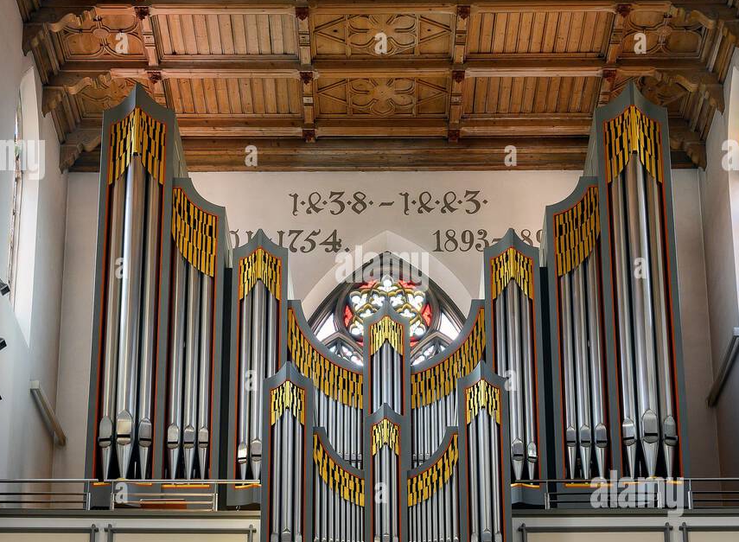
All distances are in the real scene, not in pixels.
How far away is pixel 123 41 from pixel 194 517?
656 cm

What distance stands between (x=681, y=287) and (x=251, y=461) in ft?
21.1

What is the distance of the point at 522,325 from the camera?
1451cm

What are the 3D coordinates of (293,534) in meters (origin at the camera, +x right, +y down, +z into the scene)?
(-0.59, 2.03, 12.08)

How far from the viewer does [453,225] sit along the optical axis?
18.3 metres

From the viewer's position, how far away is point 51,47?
17045mm

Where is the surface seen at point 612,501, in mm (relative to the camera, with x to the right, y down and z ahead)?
(2001, 1901, 12934)

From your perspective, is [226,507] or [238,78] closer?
[226,507]

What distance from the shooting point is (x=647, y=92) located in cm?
1812

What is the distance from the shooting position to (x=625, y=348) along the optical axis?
548 inches

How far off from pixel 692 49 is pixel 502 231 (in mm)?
2956

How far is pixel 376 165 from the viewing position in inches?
735

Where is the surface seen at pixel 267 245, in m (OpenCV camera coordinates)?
(-0.96, -0.24, 14.92)

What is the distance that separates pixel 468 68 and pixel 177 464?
20.4ft

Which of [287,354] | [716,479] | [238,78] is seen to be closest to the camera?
[716,479]

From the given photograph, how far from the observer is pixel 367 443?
40.7ft

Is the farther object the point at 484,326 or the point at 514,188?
the point at 514,188

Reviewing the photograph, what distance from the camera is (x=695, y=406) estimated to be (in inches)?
679

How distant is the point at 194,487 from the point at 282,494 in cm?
147

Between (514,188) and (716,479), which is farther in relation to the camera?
(514,188)

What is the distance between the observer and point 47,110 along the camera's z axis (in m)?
17.2

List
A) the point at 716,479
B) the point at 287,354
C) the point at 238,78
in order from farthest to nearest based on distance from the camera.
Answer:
the point at 238,78 → the point at 287,354 → the point at 716,479

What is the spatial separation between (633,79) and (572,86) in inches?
46.7
